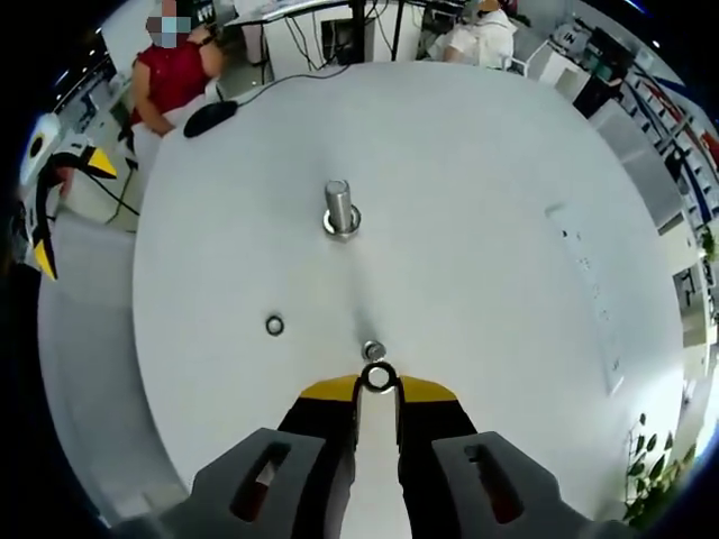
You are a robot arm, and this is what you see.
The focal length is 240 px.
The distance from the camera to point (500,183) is 26 centimetres.
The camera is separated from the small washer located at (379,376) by 13 centimetres.
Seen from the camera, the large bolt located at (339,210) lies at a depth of 19 centimetres.
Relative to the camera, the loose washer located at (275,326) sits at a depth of 20 centimetres.
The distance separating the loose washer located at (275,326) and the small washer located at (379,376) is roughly 12 centimetres.
